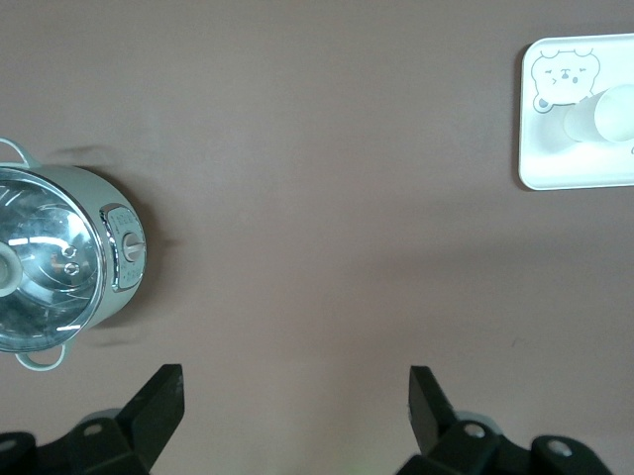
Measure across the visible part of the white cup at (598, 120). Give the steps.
Physical span ≈ 6.2 cm
Opposite edges: (598, 93), (598, 141)
Span in the image = 141 - 93 = 48 px
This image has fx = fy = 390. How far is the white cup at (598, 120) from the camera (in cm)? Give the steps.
Depth = focal length * physical span / span in the image = 390 * 6.2 / 48 = 50.4 cm
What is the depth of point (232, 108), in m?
0.582
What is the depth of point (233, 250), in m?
0.618
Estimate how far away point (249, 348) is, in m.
0.646
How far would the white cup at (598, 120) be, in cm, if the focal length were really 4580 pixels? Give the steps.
Depth = focal length * physical span / span in the image = 4580 * 6.2 / 48 = 591.6 cm
